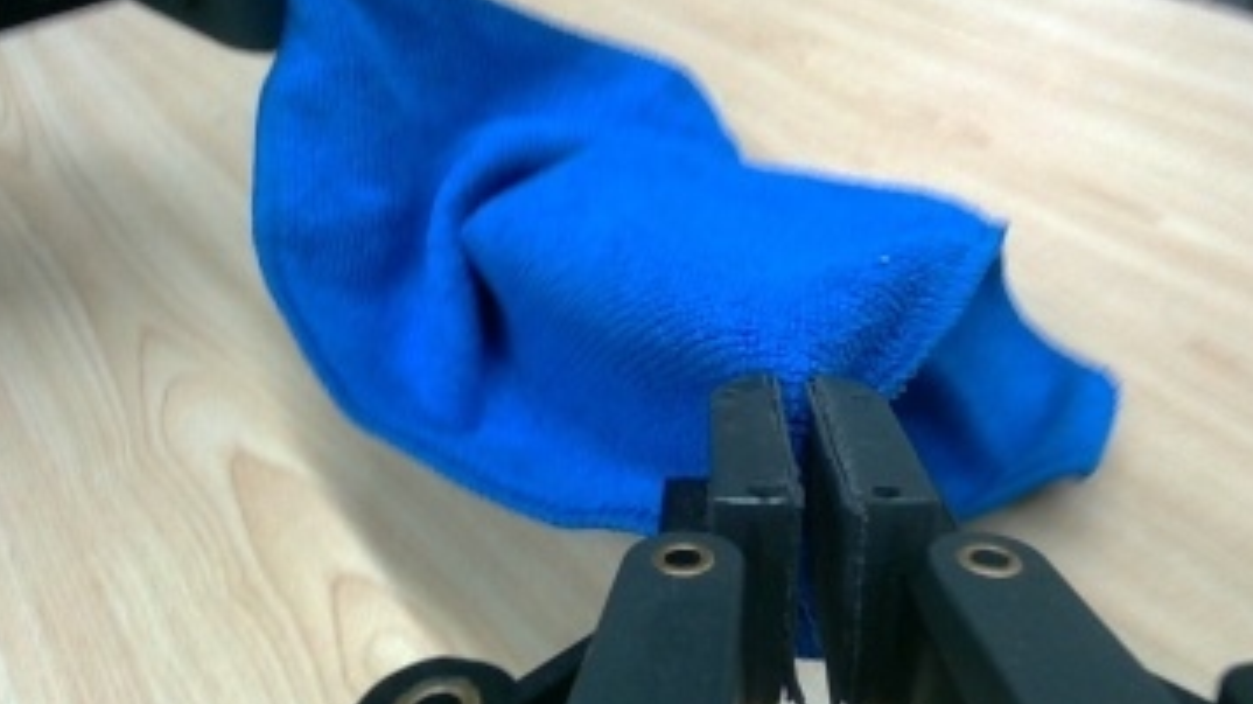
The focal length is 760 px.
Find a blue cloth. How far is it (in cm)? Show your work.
Pixel: (540, 264)
Opposite edges: (257, 158), (1071, 471)
Size in the image = √((1071 − 257)² + (471 − 158)²) = 872 px
True size ≈ 20.8 cm
Depth = focal length × true size ÷ size in the image = 760 × 20.8 ÷ 872 = 18.1 cm
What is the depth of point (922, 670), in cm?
7.3
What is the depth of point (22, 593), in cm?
18.8
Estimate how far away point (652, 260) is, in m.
0.15
